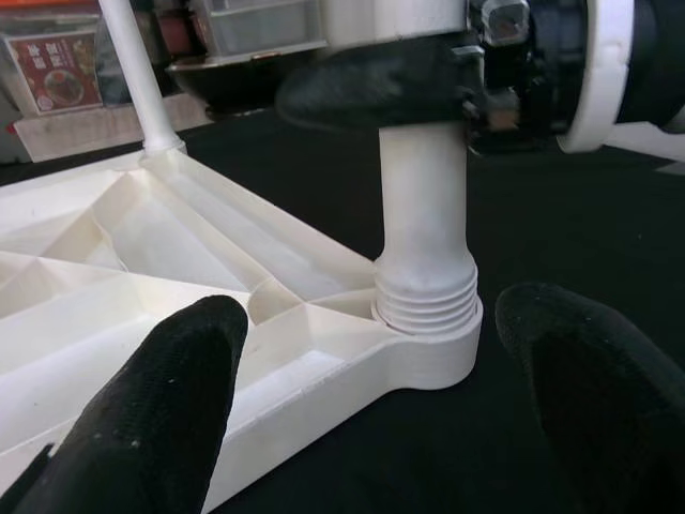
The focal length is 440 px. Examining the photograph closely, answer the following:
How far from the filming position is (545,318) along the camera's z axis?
0.273ft

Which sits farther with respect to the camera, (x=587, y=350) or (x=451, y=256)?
(x=451, y=256)

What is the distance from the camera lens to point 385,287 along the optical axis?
22.8cm

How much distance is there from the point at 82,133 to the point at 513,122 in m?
0.986

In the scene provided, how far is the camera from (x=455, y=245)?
21.1 centimetres

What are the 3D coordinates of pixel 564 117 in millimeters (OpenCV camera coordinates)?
(79, -51, 158)

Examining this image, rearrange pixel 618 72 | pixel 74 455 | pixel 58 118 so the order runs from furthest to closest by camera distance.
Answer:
1. pixel 58 118
2. pixel 618 72
3. pixel 74 455

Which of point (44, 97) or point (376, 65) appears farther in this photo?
point (44, 97)

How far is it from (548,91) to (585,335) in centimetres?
11.1

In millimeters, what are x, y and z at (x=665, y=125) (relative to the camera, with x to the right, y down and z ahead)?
(119, -49, 163)

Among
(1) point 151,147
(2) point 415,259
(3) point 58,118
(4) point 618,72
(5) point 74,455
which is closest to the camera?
(5) point 74,455

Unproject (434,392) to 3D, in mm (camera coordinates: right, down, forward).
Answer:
(46, 71, 230)

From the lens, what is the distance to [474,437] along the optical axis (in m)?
0.207

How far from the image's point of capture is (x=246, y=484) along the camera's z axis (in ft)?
0.641

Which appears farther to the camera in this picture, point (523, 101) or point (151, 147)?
point (151, 147)

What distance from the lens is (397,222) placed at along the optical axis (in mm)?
206

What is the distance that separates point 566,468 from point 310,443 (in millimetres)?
155

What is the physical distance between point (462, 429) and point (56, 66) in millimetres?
1043

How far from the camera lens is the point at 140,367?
6.7 centimetres

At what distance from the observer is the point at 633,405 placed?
6.2 centimetres

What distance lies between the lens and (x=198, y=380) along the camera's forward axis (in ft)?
0.238
